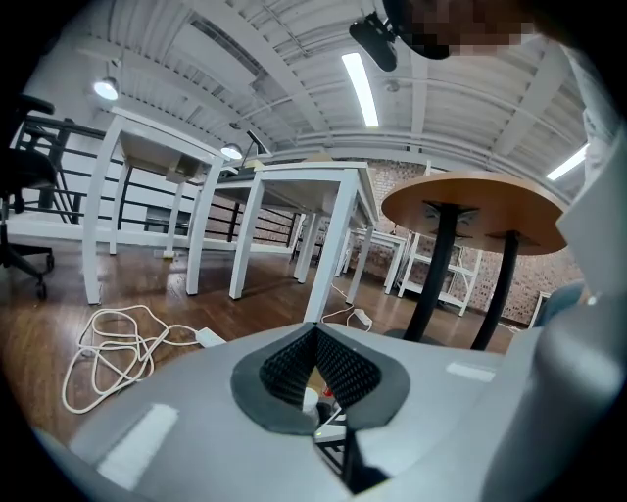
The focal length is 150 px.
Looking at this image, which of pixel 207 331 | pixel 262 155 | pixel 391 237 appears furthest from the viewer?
pixel 391 237

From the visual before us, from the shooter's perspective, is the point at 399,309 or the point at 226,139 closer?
the point at 399,309

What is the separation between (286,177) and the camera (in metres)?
0.628

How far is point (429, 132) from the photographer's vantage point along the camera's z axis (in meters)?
1.889

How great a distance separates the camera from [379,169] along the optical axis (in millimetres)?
2606

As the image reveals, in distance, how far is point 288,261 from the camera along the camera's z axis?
2365 mm

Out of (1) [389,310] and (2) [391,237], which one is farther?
(2) [391,237]

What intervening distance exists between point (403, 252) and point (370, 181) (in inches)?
84.17

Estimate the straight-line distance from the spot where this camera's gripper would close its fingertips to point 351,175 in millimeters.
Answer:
502

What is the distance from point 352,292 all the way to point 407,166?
274.4 centimetres

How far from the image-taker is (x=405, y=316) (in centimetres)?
111.9

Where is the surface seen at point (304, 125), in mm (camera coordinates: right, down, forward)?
(-190, -2933, 2892)

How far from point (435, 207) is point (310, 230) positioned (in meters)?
1.058

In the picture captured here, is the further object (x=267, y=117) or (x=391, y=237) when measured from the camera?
(x=267, y=117)

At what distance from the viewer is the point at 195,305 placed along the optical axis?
23.50 inches

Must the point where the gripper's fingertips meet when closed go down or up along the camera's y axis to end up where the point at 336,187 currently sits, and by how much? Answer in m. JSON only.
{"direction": "up", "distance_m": 0.312}

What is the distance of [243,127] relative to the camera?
2.939m

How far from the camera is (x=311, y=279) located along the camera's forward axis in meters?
1.633

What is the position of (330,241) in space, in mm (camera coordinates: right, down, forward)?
(64, -29, 509)

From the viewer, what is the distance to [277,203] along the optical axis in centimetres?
137.2

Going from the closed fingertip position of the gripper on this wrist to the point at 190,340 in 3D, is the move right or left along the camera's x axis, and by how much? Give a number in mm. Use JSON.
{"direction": "left", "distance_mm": 444}

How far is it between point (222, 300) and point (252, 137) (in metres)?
1.321

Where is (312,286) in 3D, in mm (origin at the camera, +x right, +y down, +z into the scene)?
(-2, 359, 1410)

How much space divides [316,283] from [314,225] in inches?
37.26

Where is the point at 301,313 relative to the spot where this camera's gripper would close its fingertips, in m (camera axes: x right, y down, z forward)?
(-0.075, 0.332, 0.745)

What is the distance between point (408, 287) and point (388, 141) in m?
2.584

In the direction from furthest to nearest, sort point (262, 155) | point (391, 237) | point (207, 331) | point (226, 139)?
1. point (226, 139)
2. point (391, 237)
3. point (262, 155)
4. point (207, 331)
